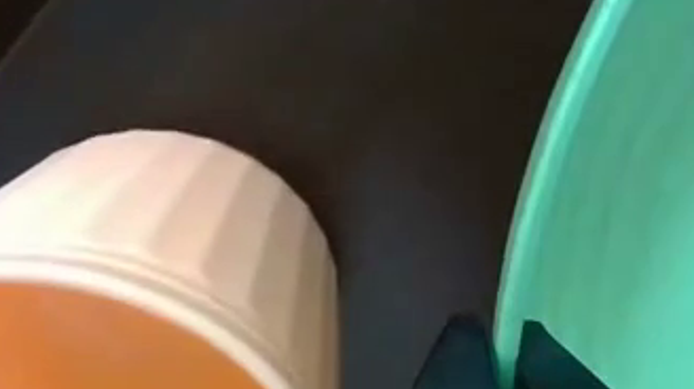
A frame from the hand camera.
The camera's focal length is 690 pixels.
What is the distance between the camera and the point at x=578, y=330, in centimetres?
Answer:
Approx. 12.6 centimetres.
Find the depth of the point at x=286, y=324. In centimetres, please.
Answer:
Approx. 11.6 centimetres.
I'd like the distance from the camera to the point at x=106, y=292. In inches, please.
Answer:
Approx. 3.8 inches.
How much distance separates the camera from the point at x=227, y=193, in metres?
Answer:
Approx. 0.150 metres.
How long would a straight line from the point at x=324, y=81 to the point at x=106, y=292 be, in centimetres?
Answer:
Approx. 9.5 centimetres.
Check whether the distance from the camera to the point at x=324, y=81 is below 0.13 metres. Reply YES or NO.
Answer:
NO.
